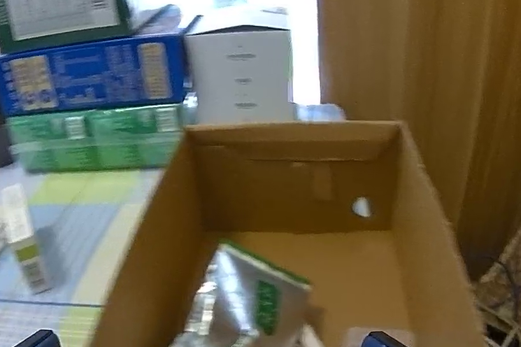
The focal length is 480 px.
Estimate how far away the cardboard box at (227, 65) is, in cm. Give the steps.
Actual size ≈ 12.3 cm
Opposite edges: (190, 67), (291, 62)
Apparent size = √((291 - 190)² + (67 - 62)²) = 101 px
Depth = focal length · actual size / apparent size = 480 · 12.3 / 101 = 58.5 cm
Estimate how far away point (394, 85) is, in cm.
72.8
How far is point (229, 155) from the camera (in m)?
0.47
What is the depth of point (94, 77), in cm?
57.7
